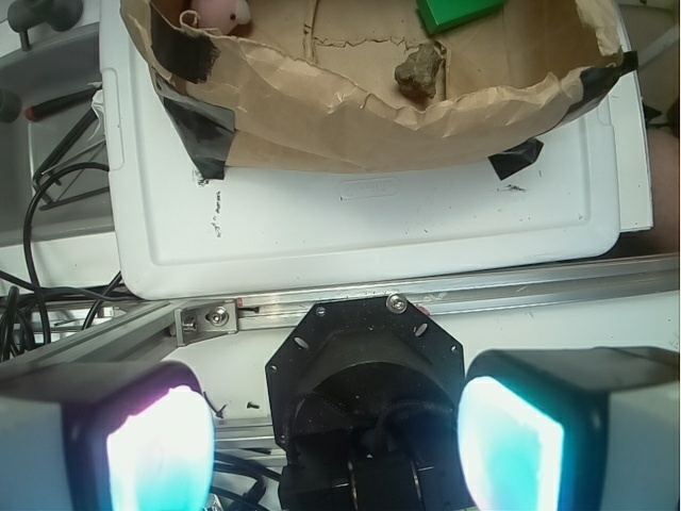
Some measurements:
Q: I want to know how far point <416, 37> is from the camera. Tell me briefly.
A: Estimated at 23.8 cm.
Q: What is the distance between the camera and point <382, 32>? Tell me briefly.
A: Estimated at 23.8 cm.
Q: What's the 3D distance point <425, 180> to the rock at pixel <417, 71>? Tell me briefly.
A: It's about 7.3 cm.
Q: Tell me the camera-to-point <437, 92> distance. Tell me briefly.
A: Somewhere near 23.8 cm.
